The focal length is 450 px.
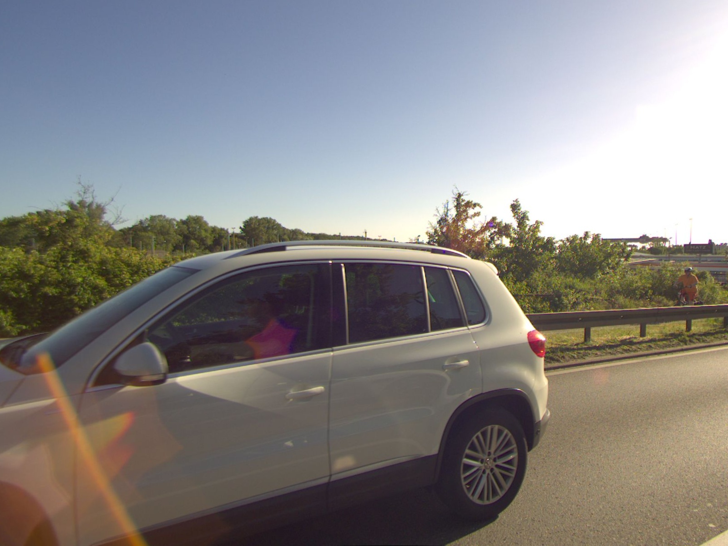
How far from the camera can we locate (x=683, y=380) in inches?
241

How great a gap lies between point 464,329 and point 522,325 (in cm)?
45

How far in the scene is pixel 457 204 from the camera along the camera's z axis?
16.5 m

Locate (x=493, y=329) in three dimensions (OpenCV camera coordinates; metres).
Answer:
(0.85, 0.36, 2.88)

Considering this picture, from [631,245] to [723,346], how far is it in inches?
524

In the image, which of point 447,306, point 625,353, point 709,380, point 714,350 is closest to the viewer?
point 447,306

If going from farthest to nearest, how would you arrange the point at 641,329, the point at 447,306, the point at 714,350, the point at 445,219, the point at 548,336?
1. the point at 445,219
2. the point at 641,329
3. the point at 714,350
4. the point at 548,336
5. the point at 447,306

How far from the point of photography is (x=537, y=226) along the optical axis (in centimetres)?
1740

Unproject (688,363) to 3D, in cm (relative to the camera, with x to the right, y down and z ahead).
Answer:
(556, 149, 730)

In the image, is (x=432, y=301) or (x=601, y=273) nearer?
(x=432, y=301)

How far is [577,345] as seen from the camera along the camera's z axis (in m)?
3.14

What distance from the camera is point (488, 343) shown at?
2.79 metres

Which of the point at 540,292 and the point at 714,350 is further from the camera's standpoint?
the point at 714,350

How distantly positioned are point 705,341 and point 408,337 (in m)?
10.1

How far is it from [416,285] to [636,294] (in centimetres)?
1790

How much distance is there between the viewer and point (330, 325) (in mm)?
2339

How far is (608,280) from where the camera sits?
1868cm

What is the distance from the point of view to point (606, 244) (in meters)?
17.7

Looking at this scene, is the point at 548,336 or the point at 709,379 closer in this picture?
the point at 548,336

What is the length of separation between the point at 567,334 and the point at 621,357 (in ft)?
18.3

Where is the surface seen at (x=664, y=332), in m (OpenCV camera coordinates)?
(6.79, 1.28, 9.65)

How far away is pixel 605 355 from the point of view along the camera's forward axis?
3.34 m

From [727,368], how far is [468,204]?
34.1 feet
